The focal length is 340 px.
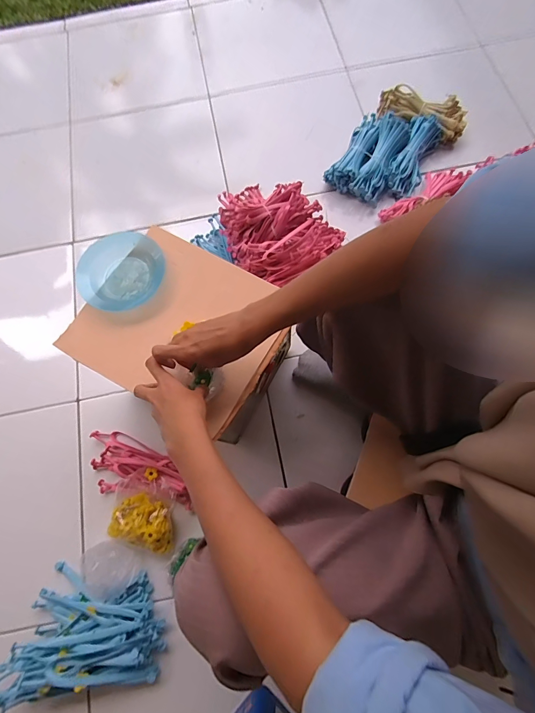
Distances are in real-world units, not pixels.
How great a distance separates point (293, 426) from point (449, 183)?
640 millimetres

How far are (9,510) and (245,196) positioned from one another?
83.5 centimetres

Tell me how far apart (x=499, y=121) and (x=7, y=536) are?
1.756 m

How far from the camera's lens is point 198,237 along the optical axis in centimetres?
79.3

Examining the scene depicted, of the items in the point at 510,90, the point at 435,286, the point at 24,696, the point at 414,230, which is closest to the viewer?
the point at 414,230

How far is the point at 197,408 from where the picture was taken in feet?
1.180

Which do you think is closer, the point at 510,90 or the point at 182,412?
the point at 182,412

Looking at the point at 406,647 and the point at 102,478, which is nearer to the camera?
the point at 406,647

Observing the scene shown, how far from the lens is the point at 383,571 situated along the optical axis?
33.5 cm

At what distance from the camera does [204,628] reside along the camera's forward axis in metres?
0.278

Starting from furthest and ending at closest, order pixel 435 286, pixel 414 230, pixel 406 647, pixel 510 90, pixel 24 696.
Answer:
pixel 510 90 → pixel 24 696 → pixel 435 286 → pixel 414 230 → pixel 406 647

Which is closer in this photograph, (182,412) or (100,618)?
(182,412)

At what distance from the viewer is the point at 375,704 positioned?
0.176m

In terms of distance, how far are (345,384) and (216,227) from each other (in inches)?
21.07

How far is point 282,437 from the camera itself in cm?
69.0

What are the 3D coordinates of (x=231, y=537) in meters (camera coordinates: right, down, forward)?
(-0.028, 0.142, 0.269)

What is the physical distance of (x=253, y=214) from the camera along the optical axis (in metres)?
0.706

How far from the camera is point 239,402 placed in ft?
1.536

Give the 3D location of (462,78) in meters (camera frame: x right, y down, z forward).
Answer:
(0.559, -0.798, 0.983)

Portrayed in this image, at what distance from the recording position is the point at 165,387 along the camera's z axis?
0.392 metres

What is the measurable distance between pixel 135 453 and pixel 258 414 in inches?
10.00

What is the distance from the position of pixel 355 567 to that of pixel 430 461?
16.4cm

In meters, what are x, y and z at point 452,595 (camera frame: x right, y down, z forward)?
(0.188, 0.242, 0.347)
